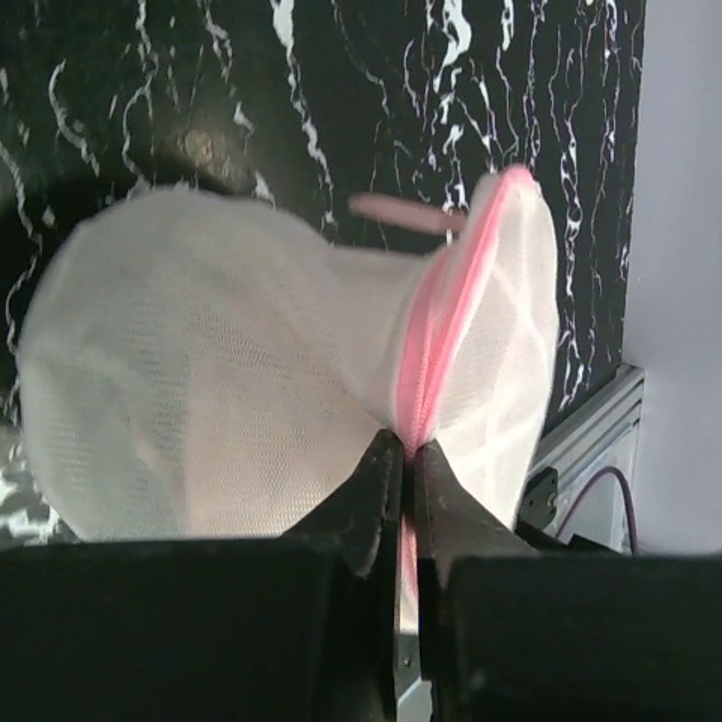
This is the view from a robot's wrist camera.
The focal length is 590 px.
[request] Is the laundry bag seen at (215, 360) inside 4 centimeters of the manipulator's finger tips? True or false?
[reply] false
